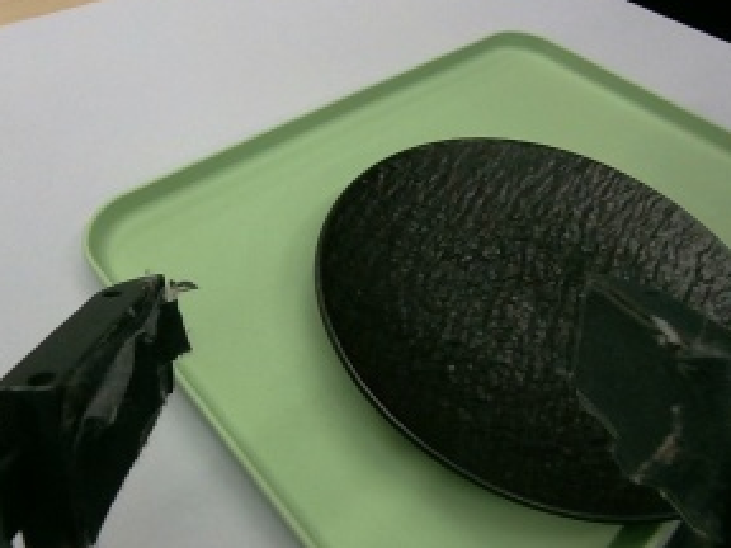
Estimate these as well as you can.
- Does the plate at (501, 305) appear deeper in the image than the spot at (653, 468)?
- yes
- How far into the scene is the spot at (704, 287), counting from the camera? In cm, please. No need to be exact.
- 27 centimeters
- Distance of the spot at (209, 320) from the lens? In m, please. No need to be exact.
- 0.25 meters
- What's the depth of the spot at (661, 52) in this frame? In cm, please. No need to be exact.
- 48 centimeters
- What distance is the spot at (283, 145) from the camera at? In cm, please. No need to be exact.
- 33 centimeters
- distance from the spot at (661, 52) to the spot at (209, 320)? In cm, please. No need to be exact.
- 45 centimeters
